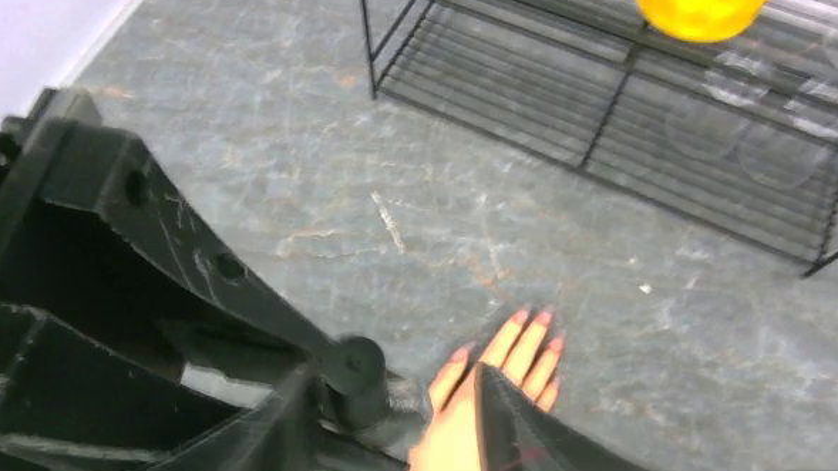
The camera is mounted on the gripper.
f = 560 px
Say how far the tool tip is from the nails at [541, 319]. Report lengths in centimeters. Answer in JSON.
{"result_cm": 31.9}
